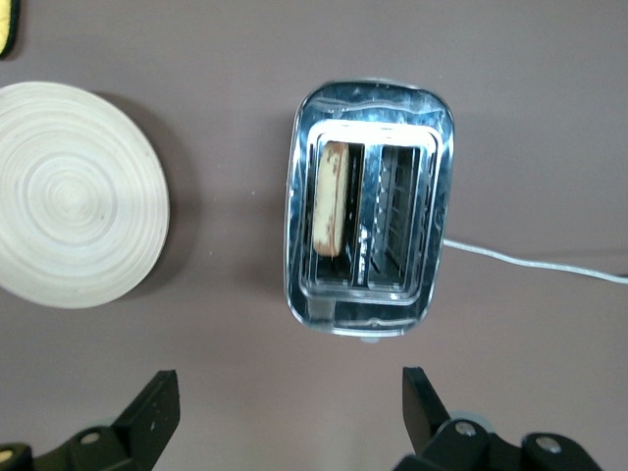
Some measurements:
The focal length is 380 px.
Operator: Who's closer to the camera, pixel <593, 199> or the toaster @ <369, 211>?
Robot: The toaster @ <369, 211>.
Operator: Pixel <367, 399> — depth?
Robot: Approximately 60.3 cm.
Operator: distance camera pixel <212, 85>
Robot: Approximately 51.2 cm.
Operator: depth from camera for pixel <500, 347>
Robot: Approximately 58.2 cm.
